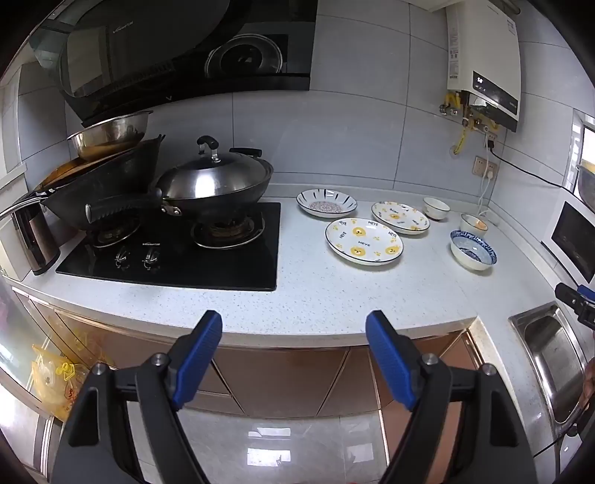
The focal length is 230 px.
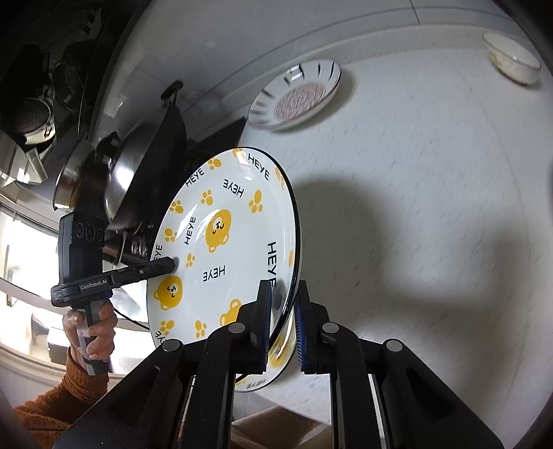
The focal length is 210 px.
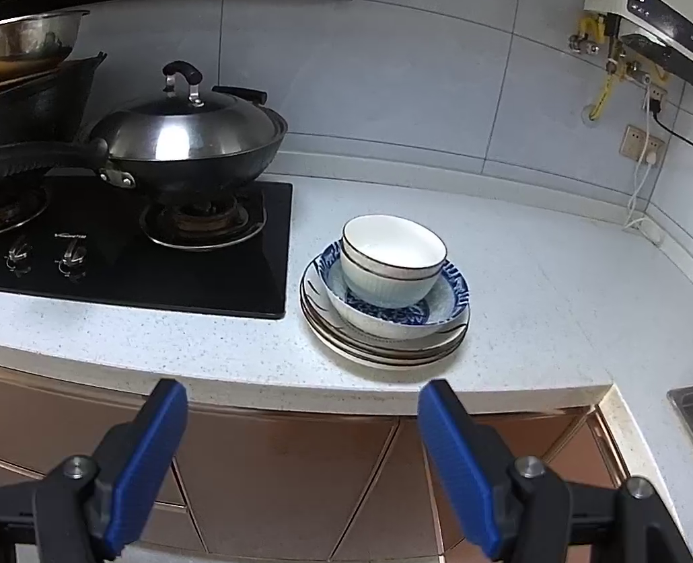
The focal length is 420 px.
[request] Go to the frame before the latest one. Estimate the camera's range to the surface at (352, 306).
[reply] The range from the camera to the surface at (352, 306) is 18.5 cm.
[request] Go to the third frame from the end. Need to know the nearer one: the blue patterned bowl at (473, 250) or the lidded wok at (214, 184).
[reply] In the comparison between the blue patterned bowl at (473, 250) and the lidded wok at (214, 184), the closer to the camera is the lidded wok.
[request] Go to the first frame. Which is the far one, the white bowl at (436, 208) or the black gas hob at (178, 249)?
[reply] Of the white bowl at (436, 208) and the black gas hob at (178, 249), the more remote from the camera is the white bowl.
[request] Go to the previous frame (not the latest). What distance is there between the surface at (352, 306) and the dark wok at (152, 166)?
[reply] Measured point to point, the surface at (352, 306) and the dark wok at (152, 166) are 35.7 cm apart.
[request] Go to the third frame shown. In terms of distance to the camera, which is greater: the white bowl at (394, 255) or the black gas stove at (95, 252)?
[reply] Measured from the camera, the farther of the white bowl at (394, 255) and the black gas stove at (95, 252) is the black gas stove.
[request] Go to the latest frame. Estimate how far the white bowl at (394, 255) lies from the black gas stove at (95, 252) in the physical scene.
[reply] The estimated distance from the white bowl at (394, 255) to the black gas stove at (95, 252) is 41.9 cm.
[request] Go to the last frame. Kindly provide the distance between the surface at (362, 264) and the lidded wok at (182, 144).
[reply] The distance of the surface at (362, 264) from the lidded wok at (182, 144) is about 26.2 cm.
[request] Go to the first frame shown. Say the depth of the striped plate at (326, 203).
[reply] Measured from the camera, the striped plate at (326, 203) is 76.3 cm away.
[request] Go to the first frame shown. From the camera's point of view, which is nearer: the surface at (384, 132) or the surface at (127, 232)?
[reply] Of the two, the surface at (384, 132) and the surface at (127, 232), the one nearest the camera is the surface at (127, 232).
